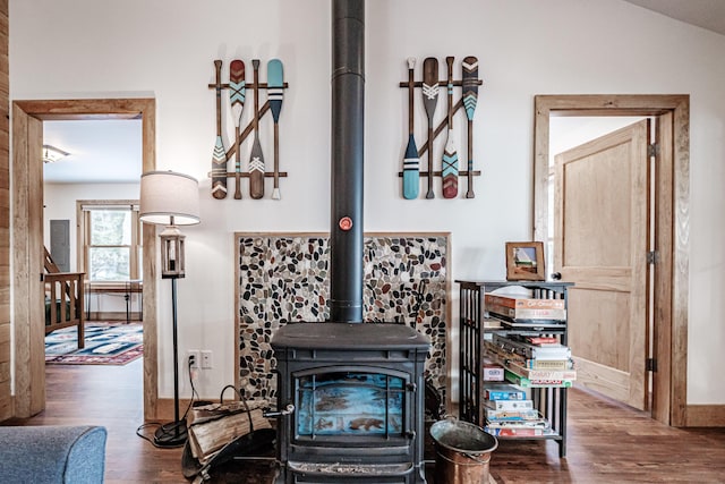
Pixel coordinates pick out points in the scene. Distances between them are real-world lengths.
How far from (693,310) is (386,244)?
6.46 ft

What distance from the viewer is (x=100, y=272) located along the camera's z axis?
18.9ft

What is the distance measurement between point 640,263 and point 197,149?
3043 millimetres

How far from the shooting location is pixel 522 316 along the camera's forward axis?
183 centimetres

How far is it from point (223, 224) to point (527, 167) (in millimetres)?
1971

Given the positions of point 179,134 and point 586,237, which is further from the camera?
point 586,237

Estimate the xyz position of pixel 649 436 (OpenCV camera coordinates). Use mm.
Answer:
(1691, 1147, 2055)

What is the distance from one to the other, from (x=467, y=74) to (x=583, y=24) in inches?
31.9

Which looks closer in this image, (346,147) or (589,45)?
(346,147)

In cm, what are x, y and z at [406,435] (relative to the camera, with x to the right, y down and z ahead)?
(19, 83, 150)

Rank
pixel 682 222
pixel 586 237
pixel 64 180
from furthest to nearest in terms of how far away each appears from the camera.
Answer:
pixel 64 180 > pixel 586 237 > pixel 682 222

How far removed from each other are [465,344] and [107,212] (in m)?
6.18

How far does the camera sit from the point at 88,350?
3.75 m

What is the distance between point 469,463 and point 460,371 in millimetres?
681

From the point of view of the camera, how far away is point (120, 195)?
18.7ft

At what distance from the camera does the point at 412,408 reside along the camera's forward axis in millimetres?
1506

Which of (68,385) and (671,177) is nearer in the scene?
(671,177)

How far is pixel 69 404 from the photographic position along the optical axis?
245 cm

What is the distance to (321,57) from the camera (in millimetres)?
2223

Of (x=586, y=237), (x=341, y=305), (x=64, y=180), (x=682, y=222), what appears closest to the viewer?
(x=341, y=305)

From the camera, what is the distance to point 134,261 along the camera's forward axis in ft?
18.8

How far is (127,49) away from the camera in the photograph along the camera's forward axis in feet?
7.40

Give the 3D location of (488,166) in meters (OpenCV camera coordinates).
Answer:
(0.80, -0.48, 2.21)
